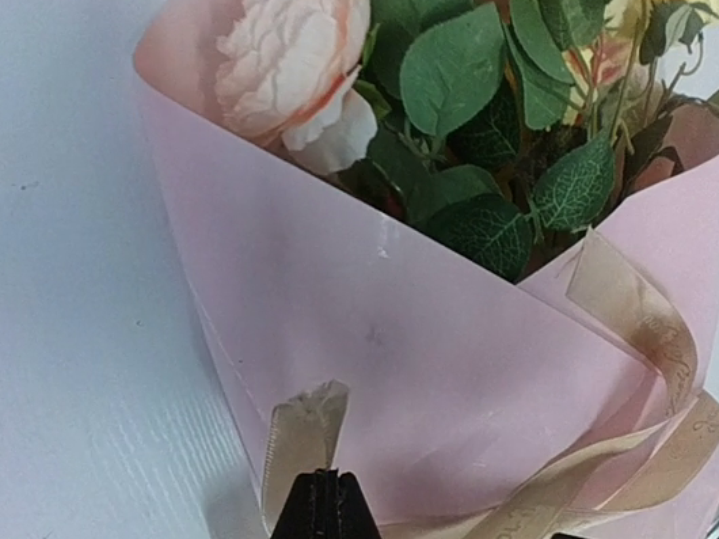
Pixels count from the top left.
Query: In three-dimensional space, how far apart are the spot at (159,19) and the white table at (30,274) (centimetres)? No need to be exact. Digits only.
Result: 11
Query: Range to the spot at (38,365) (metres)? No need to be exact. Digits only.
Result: 0.14
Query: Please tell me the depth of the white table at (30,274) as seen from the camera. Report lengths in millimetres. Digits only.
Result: 141
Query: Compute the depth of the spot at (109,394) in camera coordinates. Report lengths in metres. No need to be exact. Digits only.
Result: 0.15
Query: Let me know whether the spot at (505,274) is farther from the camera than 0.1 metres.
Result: Yes
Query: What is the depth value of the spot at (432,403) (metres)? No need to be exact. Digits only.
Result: 0.14
